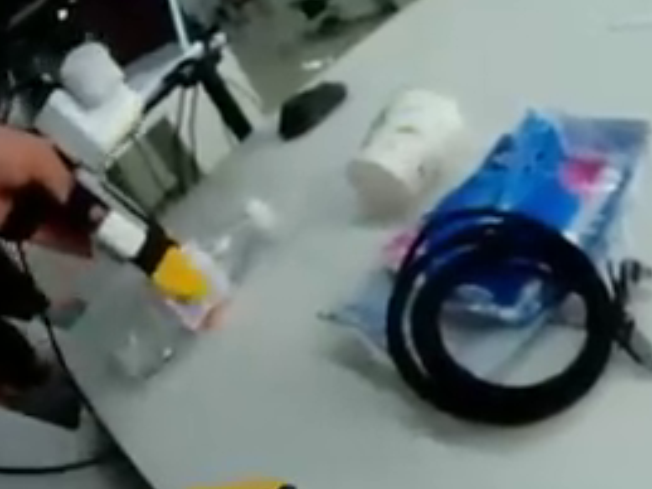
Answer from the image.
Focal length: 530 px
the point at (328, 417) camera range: 28.8 cm
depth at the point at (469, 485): 21.3 cm
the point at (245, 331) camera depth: 39.1 cm
